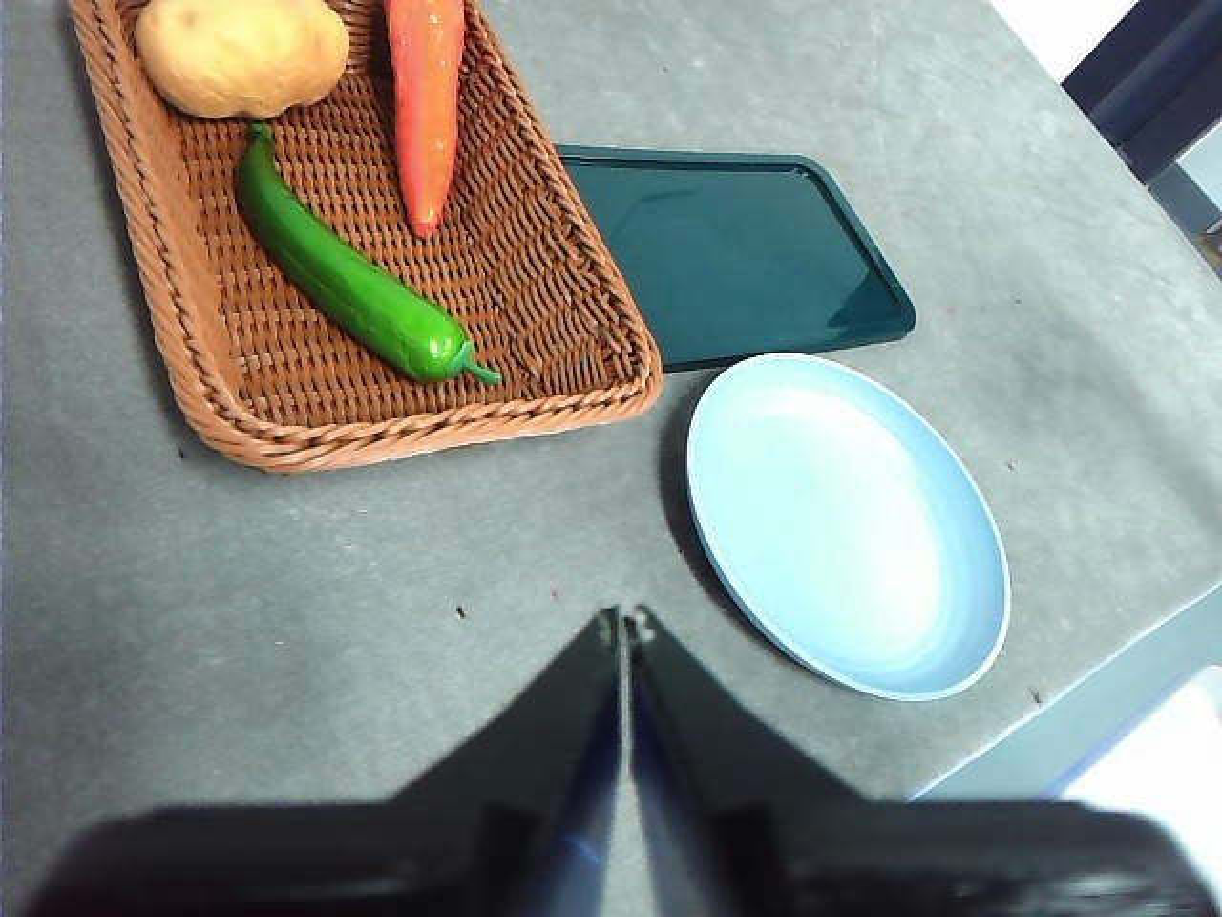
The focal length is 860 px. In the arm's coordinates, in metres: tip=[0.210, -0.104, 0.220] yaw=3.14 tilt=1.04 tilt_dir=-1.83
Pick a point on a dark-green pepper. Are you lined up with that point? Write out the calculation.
Dark-green pepper: pixel (346, 285)
Going straight down, the gripper lands at: (374, 890)
Offset right in the picture ≈ -0.056 m
Offset up in the picture ≈ 0.218 m
Picture right, in the arm's axes = (cos(yaw), sin(yaw)) = (cos(3.14), sin(3.14)) = (-1.000, 0.002)
Picture up, in the arm's axes = (-sin(yaw), cos(yaw)) = (-0.002, -1.000)
Move = offset right × picture right + offset up × picture up = -0.056 × (-1.000, 0.002) + 0.218 × (-0.002, -1.000) = (0.056, -0.218) m
Goal = tip + move = (0.210, -0.104) + (0.056, -0.218) = (0.266, -0.322) m
Length of the move = √(0.056² + (-0.218)²) = 0.225 m
Lined up (within 0.02 m)? 0.225 ≥ 0.02, so no
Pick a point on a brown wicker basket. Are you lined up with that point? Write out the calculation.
Brown wicker basket: pixel (209, 383)
Going straight down, the gripper lands at: (374, 890)
Offset right in the picture ≈ -0.089 m
Offset up in the picture ≈ 0.134 m
Picture right, in the arm's axes = (cos(yaw), sin(yaw)) = (cos(3.14), sin(3.14)) = (-1.000, 0.002)
Picture up, in the arm's axes = (-sin(yaw), cos(yaw)) = (-0.002, -1.000)
Move = offset right × picture right + offset up × picture up = -0.089 × (-1.000, 0.002) + 0.134 × (-0.002, -1.000) = (0.089, -0.134) m
Goal = tip + move = (0.210, -0.104) + (0.089, -0.134) = (0.299, -0.238) m
Length of the move = √(0.089² + (-0.134)²) = 0.161 m
Lined up (within 0.02 m)? 0.161 ≥ 0.02, so no
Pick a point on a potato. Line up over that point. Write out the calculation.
Potato: pixel (241, 50)
Going straight down, the gripper lands at: (374, 890)
Offset right in the picture ≈ -0.123 m
Offset up in the picture ≈ 0.317 m
Picture right, in the arm's axes = (cos(yaw), sin(yaw)) = (cos(3.14), sin(3.14)) = (-1.000, 0.002)
Picture up, in the arm's axes = (-sin(yaw), cos(yaw)) = (-0.002, -1.000)
Move = offset right × picture right + offset up × picture up = -0.123 × (-1.000, 0.002) + 0.317 × (-0.002, -1.000) = (0.122, -0.317) m
Goal = tip + move = (0.210, -0.104) + (0.122, -0.317) = (0.332, -0.421) m
Length of the move = √(0.122² + (-0.317)²) = 0.340 m
Lined up before the move (within 0.02 m)? 0.340 ≥ 0.02, so no
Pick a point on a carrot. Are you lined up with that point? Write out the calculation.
Carrot: pixel (428, 107)
Going straight down, the gripper lands at: (374, 890)
Offset right in the picture ≈ -0.041 m, ignoring height (the point only appears right of the landing spot because of the viewpoint)
Offset up in the picture ≈ 0.336 m
Picture right, in the arm's axes = (cos(yaw), sin(yaw)) = (cos(3.14), sin(3.14)) = (-1.000, 0.002)
Picture up, in the arm's axes = (-sin(yaw), cos(yaw)) = (-0.002, -1.000)
Move = offset right × picture right + offset up × picture up = -0.041 × (-1.000, 0.002) + 0.336 × (-0.002, -1.000) = (0.040, -0.336) m
Goal = tip + move = (0.210, -0.104) + (0.040, -0.336) = (0.250, -0.440) m
Length of the move = √(0.040² + (-0.336)²) = 0.338 m
Lined up (within 0.02 m)? 0.338 ≥ 0.02, so no
